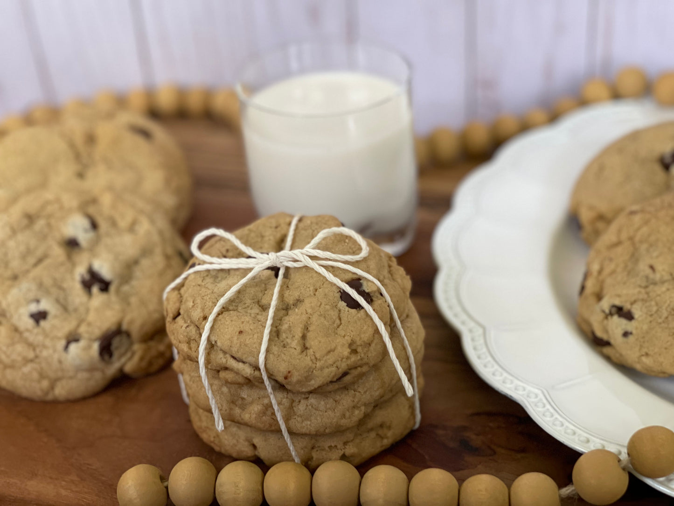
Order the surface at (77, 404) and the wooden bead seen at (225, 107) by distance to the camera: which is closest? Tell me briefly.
Should be the surface at (77, 404).
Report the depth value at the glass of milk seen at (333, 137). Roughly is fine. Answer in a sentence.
It's about 436 millimeters away.
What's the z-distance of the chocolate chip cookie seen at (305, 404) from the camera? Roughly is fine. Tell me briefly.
355 millimeters.
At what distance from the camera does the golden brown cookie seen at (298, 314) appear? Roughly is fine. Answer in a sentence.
The depth is 354 millimeters.
